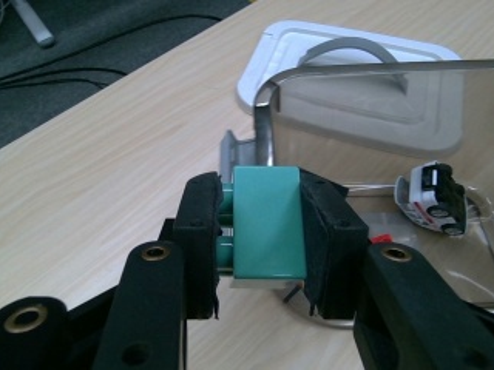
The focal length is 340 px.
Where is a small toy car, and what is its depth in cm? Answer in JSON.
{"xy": [429, 196], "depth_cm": 25.2}
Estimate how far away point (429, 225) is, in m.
0.280
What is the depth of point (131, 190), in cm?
33.6
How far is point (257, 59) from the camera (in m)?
0.411
